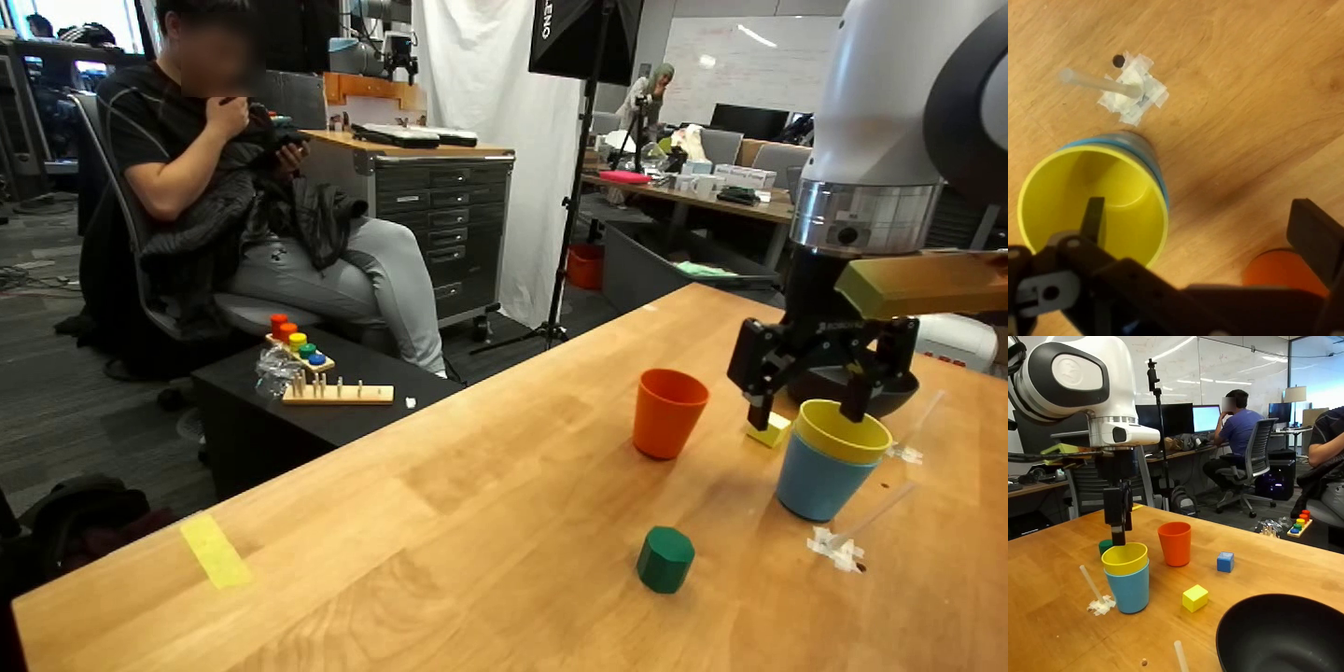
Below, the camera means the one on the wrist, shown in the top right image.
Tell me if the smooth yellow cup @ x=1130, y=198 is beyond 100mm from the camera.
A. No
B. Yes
B. Yes
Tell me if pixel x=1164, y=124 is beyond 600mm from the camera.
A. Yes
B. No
B. No
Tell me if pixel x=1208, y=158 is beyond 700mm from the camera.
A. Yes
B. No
B. No
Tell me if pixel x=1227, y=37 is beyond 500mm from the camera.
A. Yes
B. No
B. No
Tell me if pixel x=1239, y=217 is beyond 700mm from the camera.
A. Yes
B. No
B. No
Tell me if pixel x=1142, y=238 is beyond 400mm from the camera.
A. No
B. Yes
A. No
